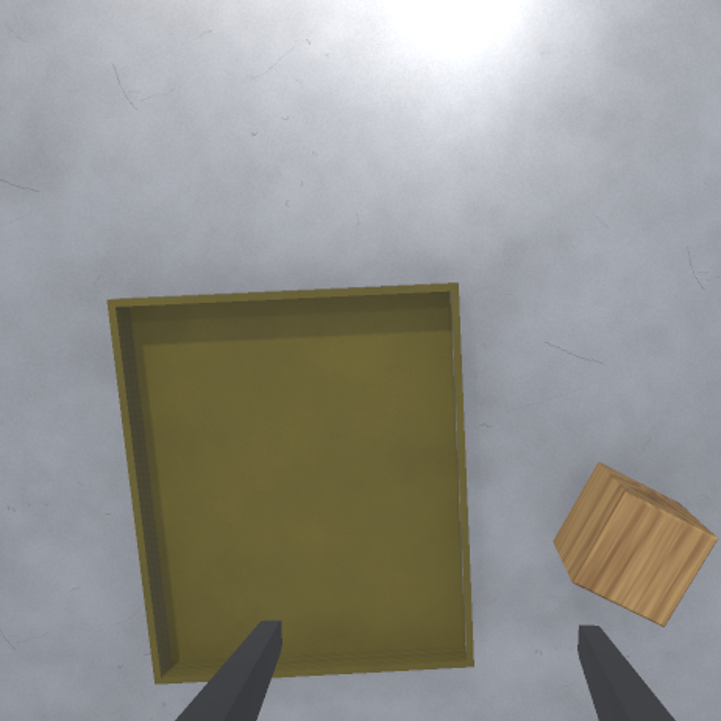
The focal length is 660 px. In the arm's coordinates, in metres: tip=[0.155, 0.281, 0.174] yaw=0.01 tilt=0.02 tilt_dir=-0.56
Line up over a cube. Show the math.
Cube: at (632, 545)
Spot straight below the gripper: (427, 459)
Offset right in the image ≈ 0.075 m
Offset up in the image ≈ -0.021 m
Image right, in the arm's axes = (cos(yaw), sin(yaw)) = (cos(0.01), sin(0.01)) = (1.000, 0.010)
Image up, in the arm's axes = (-sin(yaw), cos(yaw)) = (-0.010, 1.000)
Move = offset right * image right + offset up * image up = 0.075 * (1.000, 0.010) + (-0.021) * (-0.010, 1.000) = (0.075, -0.020) m
New position = tip + move = (0.155, 0.281) + (0.075, -0.020) = (0.230, 0.261) m
Length of the move = sqrt(0.075^2 + (-0.020)^2) = 0.078 m
Already lined up (within 0.02 m)? 0.078 >= 0.02, so no
